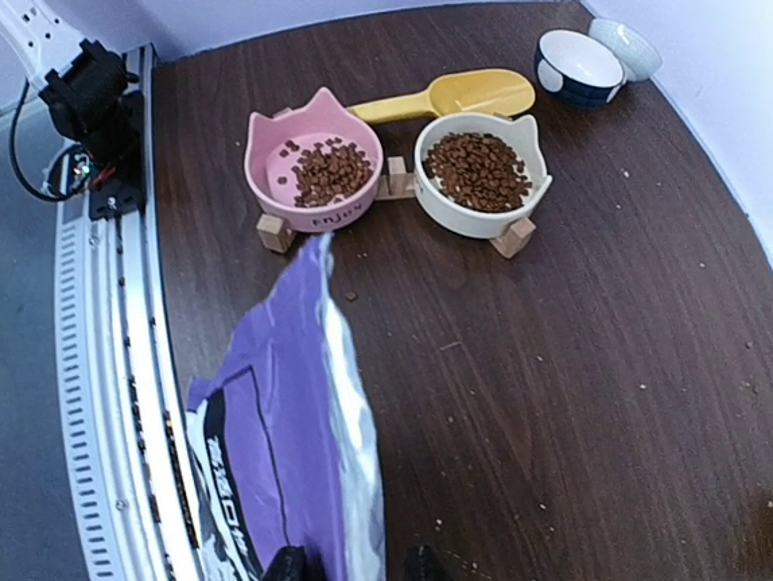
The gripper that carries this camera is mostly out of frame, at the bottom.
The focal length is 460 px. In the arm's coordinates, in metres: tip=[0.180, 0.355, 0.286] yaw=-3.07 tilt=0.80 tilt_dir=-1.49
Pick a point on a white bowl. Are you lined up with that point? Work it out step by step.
White bowl: at (472, 223)
Going straight down, the gripper lands at: (355, 565)
Offset right in the image ≈ 0.103 m
Offset up in the image ≈ 0.238 m
Image right, in the arm's axes = (cos(yaw), sin(yaw)) = (cos(-3.07), sin(-3.07)) = (-0.997, -0.072)
Image up, in the arm's axes = (-sin(yaw), cos(yaw)) = (0.072, -0.997)
Move = offset right · image right + offset up · image up = 0.103 · (-0.997, -0.072) + 0.238 · (0.072, -0.997) = (-0.086, -0.245) m
Target = tip + move = (0.180, 0.355) + (-0.086, -0.245) = (0.094, 0.110) m
Distance to move = √((-0.086)² + (-0.245)²) = 0.260 m
Lined up (within 0.02 m)? 0.260 ≥ 0.02, so no
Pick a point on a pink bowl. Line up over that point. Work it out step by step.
Pink bowl: at (322, 120)
Going straight down, the gripper lands at: (355, 565)
Offset right in the image ≈ -0.028 m
Offset up in the image ≈ 0.362 m
Image right, in the arm's axes = (cos(yaw), sin(yaw)) = (cos(-3.07), sin(-3.07)) = (-0.997, -0.072)
Image up, in the arm's axes = (-sin(yaw), cos(yaw)) = (0.072, -0.997)
Move = offset right · image right + offset up · image up = -0.028 · (-0.997, -0.072) + 0.362 · (0.072, -0.997) = (0.054, -0.359) m
Target = tip + move = (0.180, 0.355) + (0.054, -0.359) = (0.234, -0.004) m
Distance to move = √(0.054² + (-0.359)²) = 0.363 m
Lined up already (within 0.02 m)? 0.363 ≥ 0.02, so no
